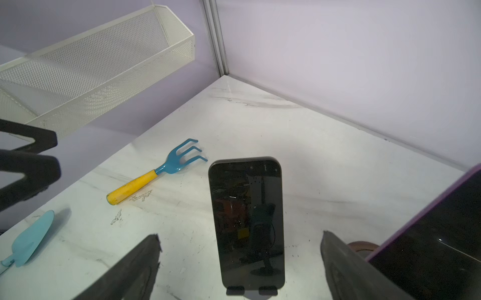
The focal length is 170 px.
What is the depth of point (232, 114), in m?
0.463
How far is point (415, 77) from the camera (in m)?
0.281
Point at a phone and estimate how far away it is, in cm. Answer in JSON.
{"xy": [246, 180], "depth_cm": 16.3}
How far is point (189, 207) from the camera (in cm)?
32.3
